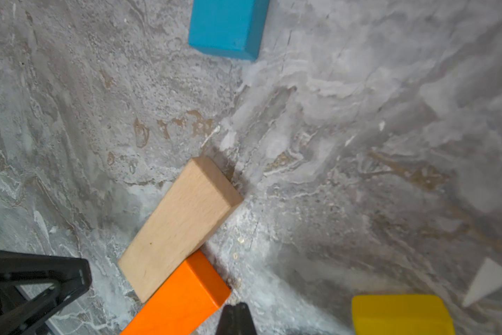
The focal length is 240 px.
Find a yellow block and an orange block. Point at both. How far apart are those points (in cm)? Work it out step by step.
Yellow block: pixel (403, 326), depth ≈ 8.1 cm
Orange block: pixel (193, 292), depth ≈ 12.2 cm
Difference in the image plane ≈ 8.1 cm
Depth difference = 12.2 - 8.1 = 4.1 cm
Straight-line distance = sqrt(difference in the image plane^2 + depth difference^2) = sqrt(8.1^2 + 4.1^2) = 9.1 cm
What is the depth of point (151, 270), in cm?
13.5
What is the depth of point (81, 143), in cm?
17.1
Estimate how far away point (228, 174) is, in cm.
12.1
